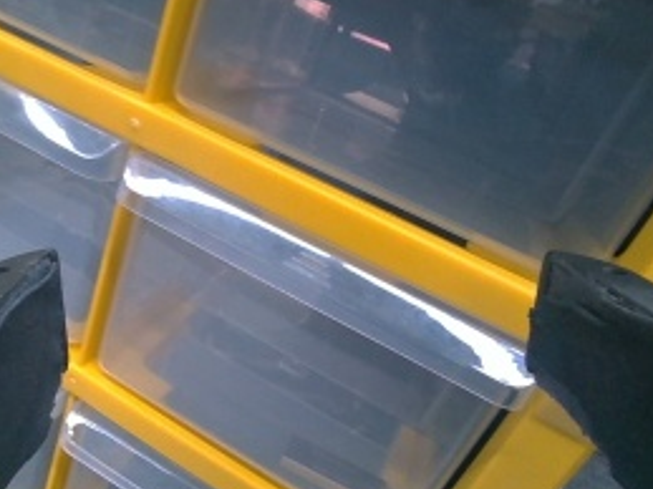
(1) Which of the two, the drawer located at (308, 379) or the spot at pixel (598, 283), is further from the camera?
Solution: drawer located at (308, 379)
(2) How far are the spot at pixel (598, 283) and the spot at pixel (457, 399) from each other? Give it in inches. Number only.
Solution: 2.6
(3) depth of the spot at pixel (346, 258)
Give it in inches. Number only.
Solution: 5.4
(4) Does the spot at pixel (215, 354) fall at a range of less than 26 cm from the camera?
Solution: Yep.
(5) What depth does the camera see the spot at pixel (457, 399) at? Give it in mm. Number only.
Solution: 144
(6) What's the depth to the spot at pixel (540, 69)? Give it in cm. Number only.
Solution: 12.0
